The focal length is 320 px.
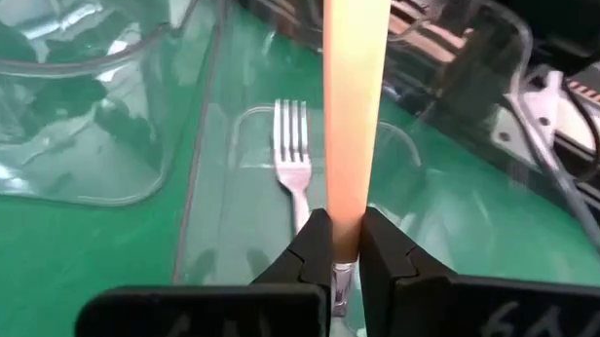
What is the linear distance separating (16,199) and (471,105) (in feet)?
1.02

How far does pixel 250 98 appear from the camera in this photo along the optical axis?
9.82 inches

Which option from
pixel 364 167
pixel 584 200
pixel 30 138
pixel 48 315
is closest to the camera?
pixel 364 167

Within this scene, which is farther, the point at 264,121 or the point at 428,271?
the point at 264,121

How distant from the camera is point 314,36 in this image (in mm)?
292

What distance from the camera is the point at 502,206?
0.818 feet

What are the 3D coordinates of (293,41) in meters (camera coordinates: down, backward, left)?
(-0.119, -0.296, 0.006)

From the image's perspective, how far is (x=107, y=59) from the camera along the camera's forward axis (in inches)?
9.37

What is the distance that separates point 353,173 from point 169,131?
16.9 cm

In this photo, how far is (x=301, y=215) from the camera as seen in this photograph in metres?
0.20

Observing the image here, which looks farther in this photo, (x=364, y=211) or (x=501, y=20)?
(x=501, y=20)

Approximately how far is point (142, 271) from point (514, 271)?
0.810ft

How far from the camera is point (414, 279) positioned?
2.38 inches

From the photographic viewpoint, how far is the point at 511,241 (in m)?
0.24

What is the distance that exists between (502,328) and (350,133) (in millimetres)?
55

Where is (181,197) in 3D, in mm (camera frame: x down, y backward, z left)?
(18, -195, 73)

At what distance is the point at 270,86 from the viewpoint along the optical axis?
261mm

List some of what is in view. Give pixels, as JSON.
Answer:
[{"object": "cream-handled fork", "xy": [356, 100]}]
